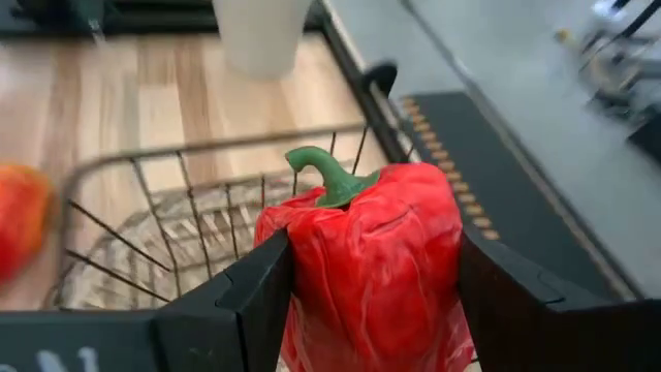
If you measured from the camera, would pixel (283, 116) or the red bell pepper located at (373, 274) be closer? the red bell pepper located at (373, 274)
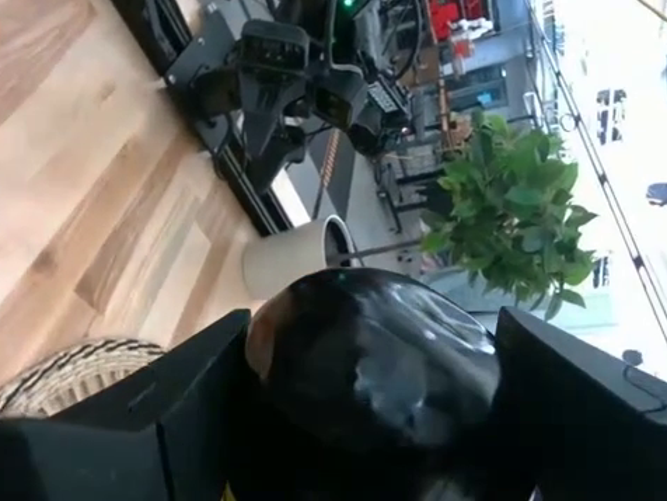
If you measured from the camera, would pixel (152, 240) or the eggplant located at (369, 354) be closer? the eggplant located at (369, 354)
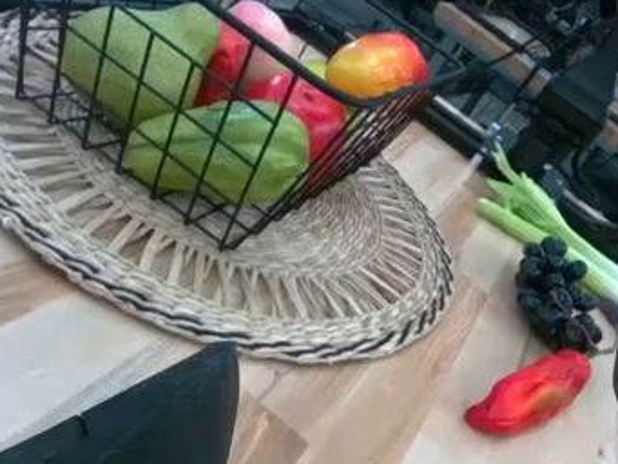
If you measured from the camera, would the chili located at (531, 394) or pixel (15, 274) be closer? pixel (15, 274)
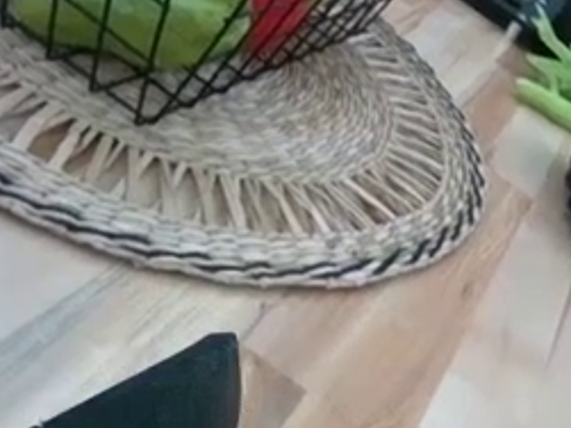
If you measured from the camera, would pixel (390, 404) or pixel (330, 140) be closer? pixel (390, 404)
